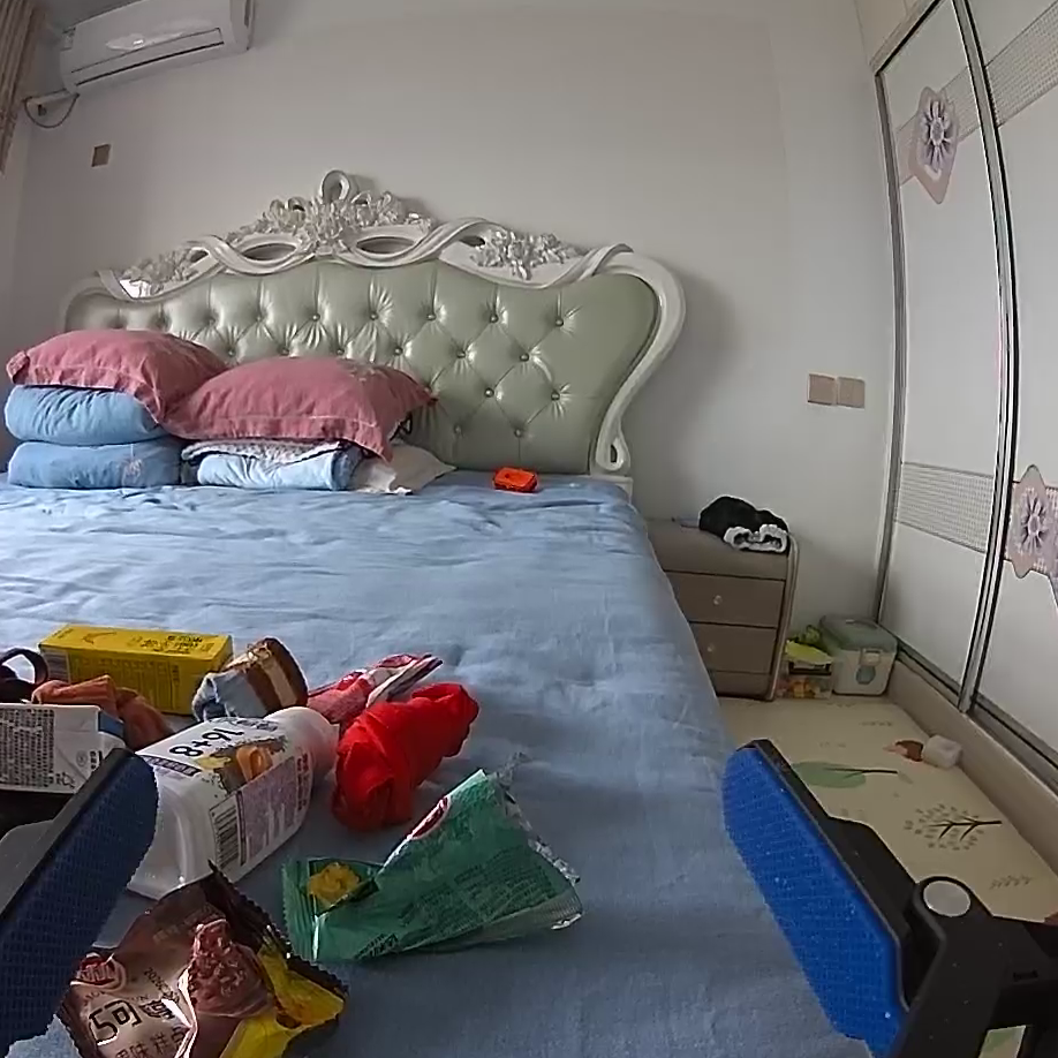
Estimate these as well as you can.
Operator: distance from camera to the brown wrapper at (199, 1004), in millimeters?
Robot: 151 mm
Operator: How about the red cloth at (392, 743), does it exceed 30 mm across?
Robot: yes
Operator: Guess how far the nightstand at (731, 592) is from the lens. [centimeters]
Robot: 173.3 cm
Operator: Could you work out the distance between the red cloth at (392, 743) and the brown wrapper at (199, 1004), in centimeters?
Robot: 16.1 cm
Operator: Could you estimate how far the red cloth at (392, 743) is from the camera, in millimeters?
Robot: 303 mm
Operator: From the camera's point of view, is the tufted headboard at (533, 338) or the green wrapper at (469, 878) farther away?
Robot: the tufted headboard
